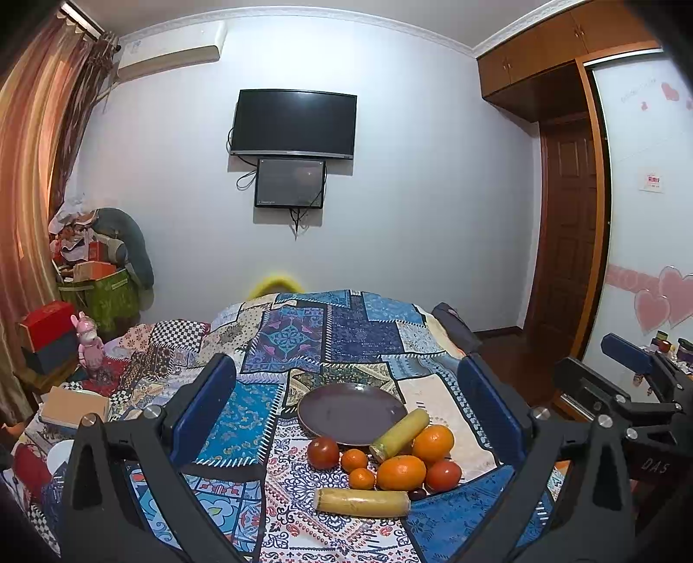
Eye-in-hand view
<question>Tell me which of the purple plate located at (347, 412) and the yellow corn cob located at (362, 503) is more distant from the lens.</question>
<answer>The purple plate</answer>
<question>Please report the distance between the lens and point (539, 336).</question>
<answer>186 cm</answer>
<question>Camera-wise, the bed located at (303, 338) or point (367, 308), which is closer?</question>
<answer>The bed located at (303, 338)</answer>
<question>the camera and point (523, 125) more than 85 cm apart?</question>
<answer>Yes</answer>
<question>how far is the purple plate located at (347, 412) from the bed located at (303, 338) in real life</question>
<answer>29 cm</answer>
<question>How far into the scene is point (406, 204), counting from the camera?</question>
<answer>165 cm</answer>
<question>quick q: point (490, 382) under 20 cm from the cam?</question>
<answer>Yes</answer>
